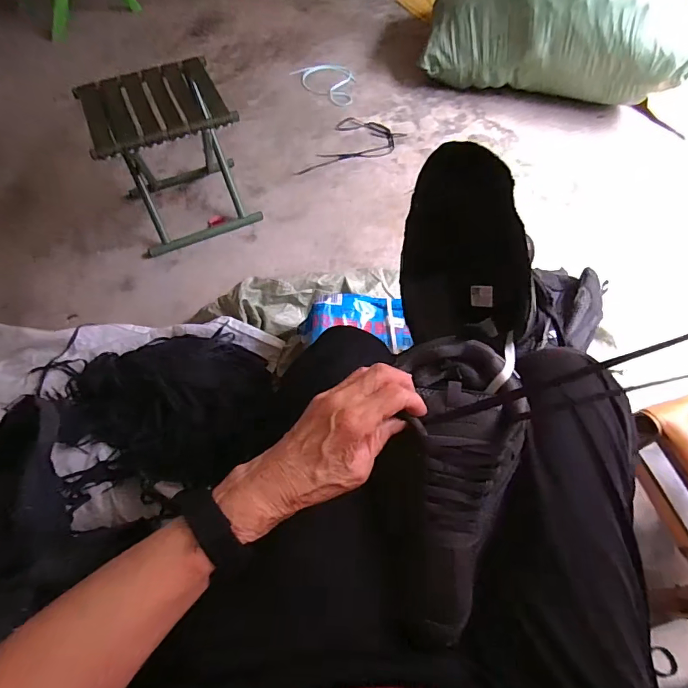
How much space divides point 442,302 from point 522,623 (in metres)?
0.344

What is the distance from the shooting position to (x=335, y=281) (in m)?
0.941

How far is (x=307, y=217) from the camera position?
118.5cm

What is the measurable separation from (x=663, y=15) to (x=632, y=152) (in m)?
0.337

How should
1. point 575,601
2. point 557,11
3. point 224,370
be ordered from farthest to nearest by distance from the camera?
point 557,11 > point 224,370 > point 575,601

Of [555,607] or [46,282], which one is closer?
[555,607]

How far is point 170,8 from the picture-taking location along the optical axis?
6.127 feet

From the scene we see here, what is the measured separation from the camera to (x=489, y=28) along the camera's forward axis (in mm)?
1291

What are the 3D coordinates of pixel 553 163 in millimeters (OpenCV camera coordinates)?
(634, -546, 1314)

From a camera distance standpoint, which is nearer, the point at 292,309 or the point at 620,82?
the point at 292,309

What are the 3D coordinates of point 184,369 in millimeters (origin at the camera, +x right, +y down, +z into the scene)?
(-308, 50, 836)

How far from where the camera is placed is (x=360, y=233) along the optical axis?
114.7 centimetres

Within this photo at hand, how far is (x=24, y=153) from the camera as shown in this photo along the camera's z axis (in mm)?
1140

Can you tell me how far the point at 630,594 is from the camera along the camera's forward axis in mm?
337

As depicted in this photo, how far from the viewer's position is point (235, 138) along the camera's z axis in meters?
1.373

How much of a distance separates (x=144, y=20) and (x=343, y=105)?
3.549 ft

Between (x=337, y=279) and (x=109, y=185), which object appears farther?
(x=109, y=185)

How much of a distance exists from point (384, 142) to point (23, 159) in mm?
1003

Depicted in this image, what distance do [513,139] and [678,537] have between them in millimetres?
1166

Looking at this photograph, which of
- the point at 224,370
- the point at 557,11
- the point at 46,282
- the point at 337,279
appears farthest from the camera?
the point at 557,11

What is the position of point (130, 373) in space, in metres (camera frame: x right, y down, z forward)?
(-0.408, 0.056, 0.829)

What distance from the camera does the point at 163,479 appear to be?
755mm

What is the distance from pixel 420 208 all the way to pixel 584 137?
49.19 inches
